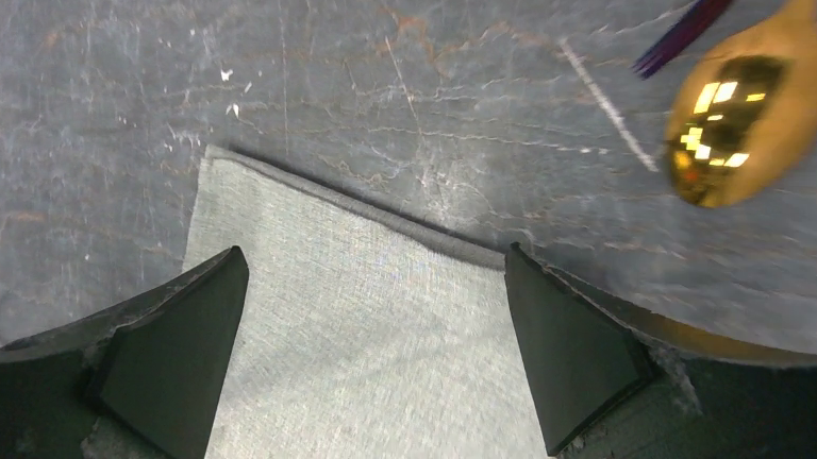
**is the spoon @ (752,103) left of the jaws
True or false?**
False.

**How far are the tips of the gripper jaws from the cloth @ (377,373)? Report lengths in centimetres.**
Looks like 13.5 centimetres.

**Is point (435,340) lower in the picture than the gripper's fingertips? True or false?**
True.

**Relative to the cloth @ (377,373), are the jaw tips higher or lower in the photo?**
In the photo, the jaw tips appear higher than the cloth @ (377,373).

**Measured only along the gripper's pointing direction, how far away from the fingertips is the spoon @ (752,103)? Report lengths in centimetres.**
4.5 centimetres.

